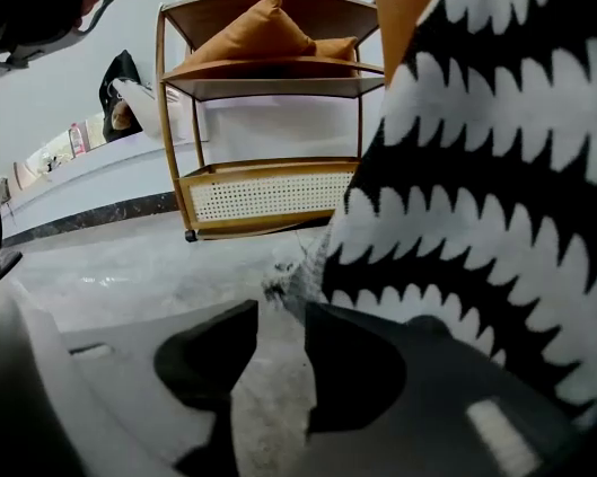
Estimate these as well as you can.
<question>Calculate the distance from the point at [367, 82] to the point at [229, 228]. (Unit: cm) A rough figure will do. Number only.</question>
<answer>61</answer>
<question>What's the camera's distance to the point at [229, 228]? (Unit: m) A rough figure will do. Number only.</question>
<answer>0.47</answer>
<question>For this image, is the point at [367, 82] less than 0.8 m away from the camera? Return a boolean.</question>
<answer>True</answer>
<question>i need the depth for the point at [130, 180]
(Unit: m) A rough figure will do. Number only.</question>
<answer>0.53</answer>
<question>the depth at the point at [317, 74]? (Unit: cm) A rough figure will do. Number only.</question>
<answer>35</answer>
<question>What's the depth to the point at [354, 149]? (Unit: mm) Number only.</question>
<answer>748</answer>
